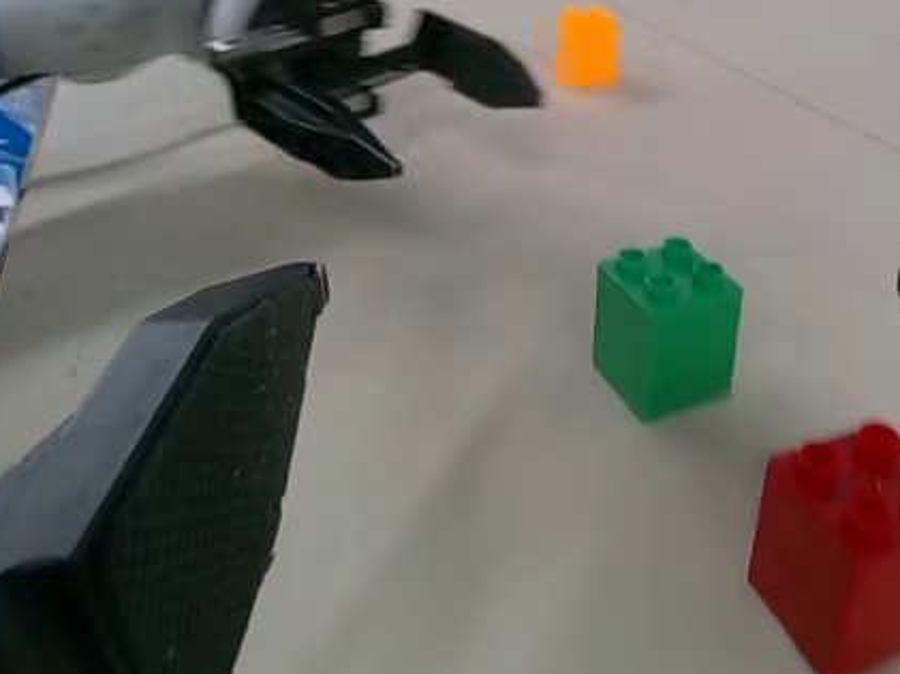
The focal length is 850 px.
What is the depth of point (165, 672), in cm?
6.3
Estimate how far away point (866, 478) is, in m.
0.17
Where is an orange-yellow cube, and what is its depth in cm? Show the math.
Pixel: (586, 31)
Opposite edges: (587, 7), (587, 86)
Span in the image = 86 - 7 = 79 px
Physical span ≈ 4.6 cm
Distance from the camera = focal length * physical span / span in the image = 850 * 4.6 / 79 = 49.5 cm
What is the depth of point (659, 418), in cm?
25.7
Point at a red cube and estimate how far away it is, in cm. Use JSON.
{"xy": [862, 531], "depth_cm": 16.0}
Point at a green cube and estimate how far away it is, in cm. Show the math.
Pixel: (668, 307)
Opposite edges: (668, 240), (668, 414)
Span in the image = 414 - 240 = 174 px
Physical span ≈ 5.1 cm
Distance from the camera = focal length * physical span / span in the image = 850 * 5.1 / 174 = 24.9 cm
